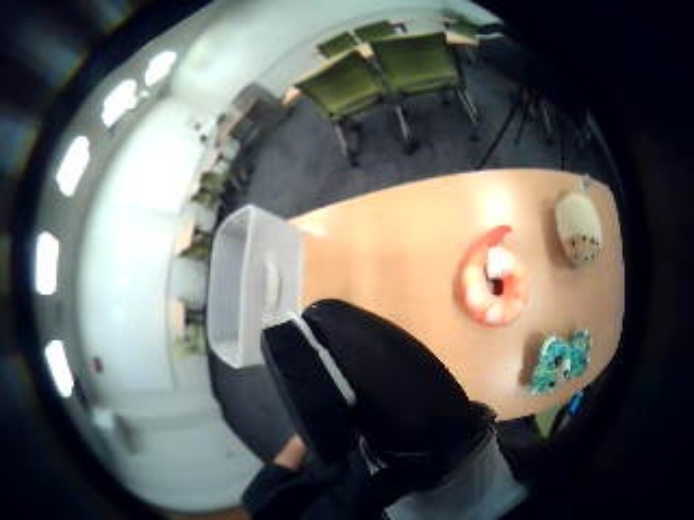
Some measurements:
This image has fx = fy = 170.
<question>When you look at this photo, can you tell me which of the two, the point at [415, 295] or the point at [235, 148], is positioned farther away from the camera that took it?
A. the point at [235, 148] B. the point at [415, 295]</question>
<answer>A</answer>
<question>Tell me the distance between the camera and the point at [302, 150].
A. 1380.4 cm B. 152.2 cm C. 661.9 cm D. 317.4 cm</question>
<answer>B</answer>
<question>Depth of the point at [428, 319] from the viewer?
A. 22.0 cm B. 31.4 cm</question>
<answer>A</answer>
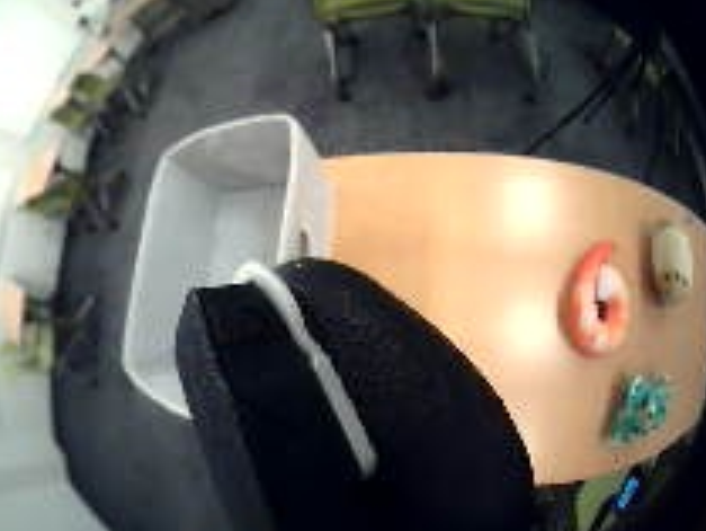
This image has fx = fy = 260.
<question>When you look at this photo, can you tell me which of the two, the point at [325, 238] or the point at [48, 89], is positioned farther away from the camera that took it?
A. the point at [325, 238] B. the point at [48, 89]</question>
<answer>B</answer>
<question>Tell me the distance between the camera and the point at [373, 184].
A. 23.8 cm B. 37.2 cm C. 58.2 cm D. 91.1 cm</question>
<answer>B</answer>
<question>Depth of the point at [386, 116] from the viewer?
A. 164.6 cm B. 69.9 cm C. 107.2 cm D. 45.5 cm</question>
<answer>C</answer>
